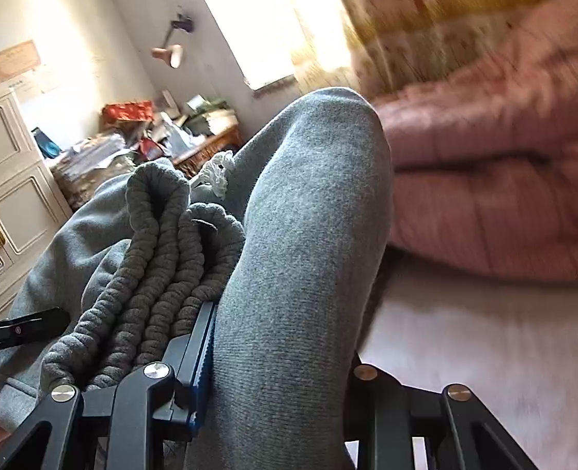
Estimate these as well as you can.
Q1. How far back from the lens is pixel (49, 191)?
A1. 95.1 centimetres

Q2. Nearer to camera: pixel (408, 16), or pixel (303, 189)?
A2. pixel (303, 189)

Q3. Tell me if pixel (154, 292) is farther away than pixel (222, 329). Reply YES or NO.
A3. YES

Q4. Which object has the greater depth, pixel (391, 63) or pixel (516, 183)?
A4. pixel (391, 63)

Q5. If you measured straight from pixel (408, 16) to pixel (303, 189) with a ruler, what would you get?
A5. 124.8 centimetres

